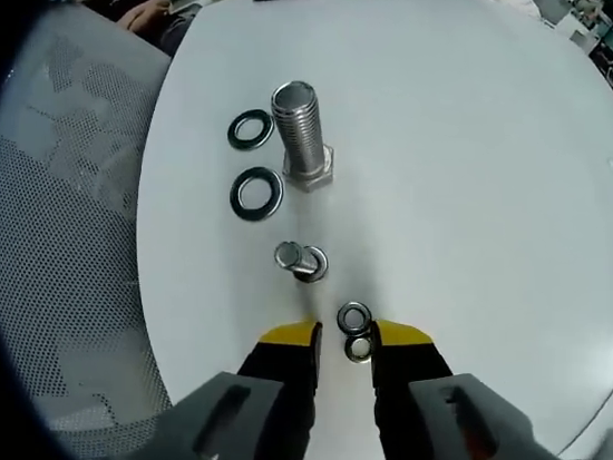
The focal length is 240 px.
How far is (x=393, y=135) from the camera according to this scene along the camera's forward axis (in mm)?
148

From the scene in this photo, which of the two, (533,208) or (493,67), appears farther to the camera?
(493,67)

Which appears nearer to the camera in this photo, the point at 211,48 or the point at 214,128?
the point at 214,128

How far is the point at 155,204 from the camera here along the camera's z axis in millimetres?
162

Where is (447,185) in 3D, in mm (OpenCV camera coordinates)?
(95, -30, 136)

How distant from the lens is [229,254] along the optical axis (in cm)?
14.6

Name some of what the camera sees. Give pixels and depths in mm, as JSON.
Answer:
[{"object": "small stud", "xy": [299, 258], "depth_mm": 77}, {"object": "desk", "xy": [487, 176], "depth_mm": 133}]

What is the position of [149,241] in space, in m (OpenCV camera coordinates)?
(-0.125, 0.010, 0.157)

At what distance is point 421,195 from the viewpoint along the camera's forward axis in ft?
0.451

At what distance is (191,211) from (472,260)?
0.643ft

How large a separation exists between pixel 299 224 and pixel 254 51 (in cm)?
19.1

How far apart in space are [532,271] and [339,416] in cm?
17.5

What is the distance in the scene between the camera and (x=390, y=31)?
0.176 metres

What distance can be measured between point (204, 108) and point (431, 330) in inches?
9.68

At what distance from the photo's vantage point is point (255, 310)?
137 mm

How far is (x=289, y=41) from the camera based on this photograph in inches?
7.28

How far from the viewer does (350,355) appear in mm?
123
